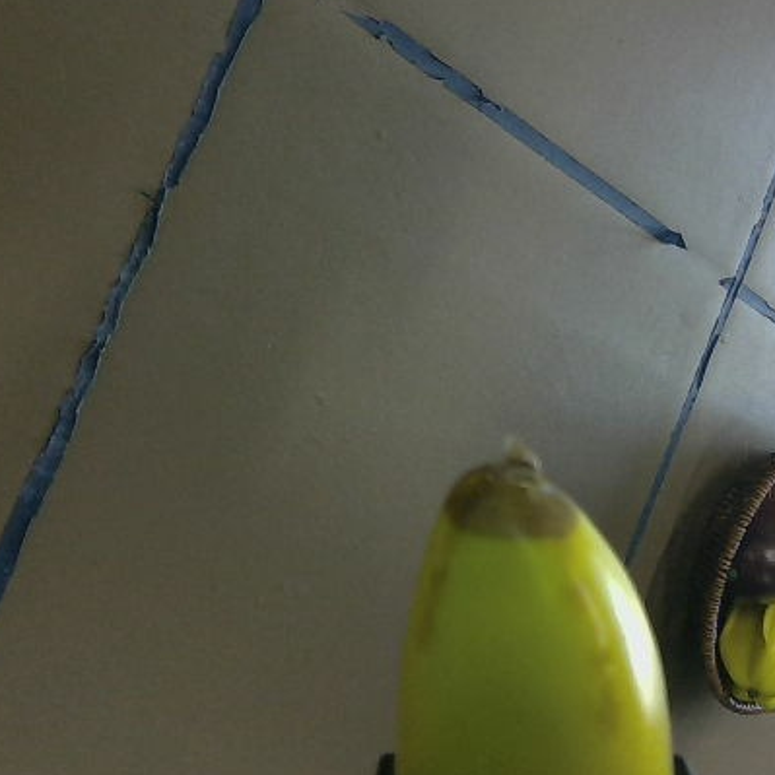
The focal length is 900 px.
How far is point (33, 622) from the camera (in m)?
0.354
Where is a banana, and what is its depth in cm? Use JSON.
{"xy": [533, 680], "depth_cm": 12.0}
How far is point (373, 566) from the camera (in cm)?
46.4
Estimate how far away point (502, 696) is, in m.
0.122
